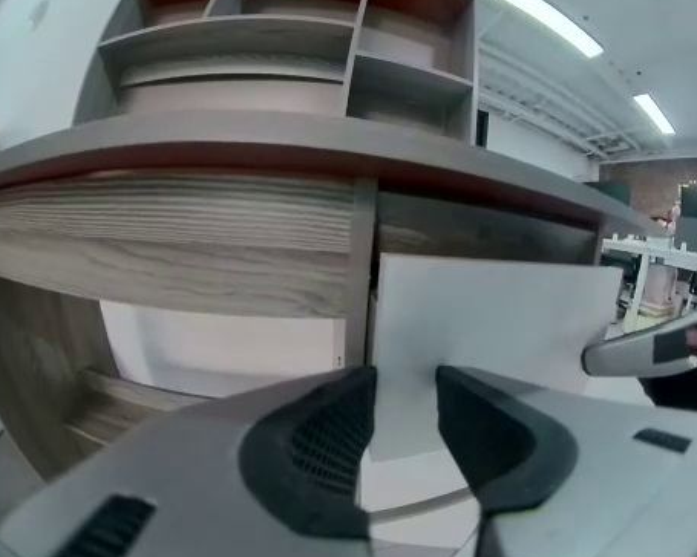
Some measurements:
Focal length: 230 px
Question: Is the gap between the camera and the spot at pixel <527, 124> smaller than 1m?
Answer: Nope

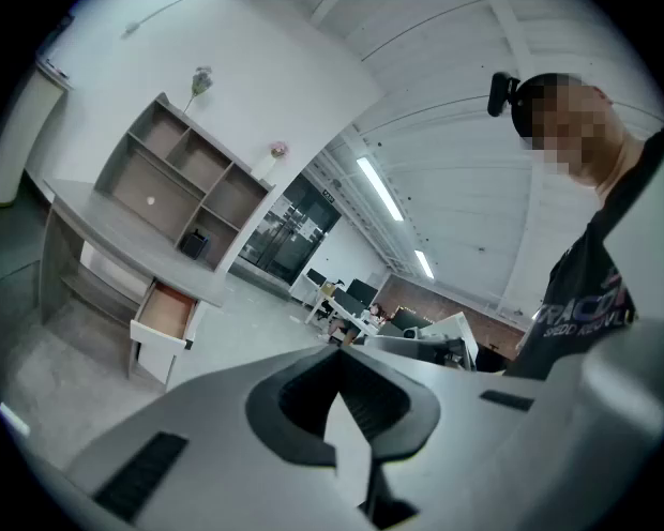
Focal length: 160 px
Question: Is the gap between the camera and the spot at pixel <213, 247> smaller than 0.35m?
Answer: Nope

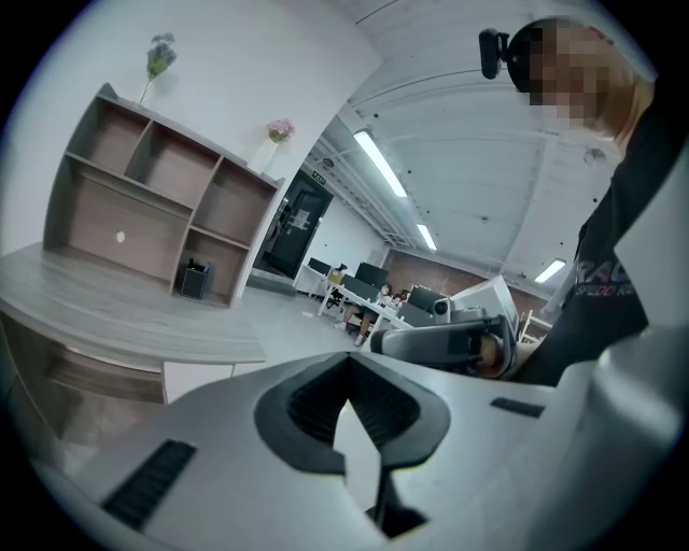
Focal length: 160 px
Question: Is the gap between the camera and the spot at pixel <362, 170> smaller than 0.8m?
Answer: Nope

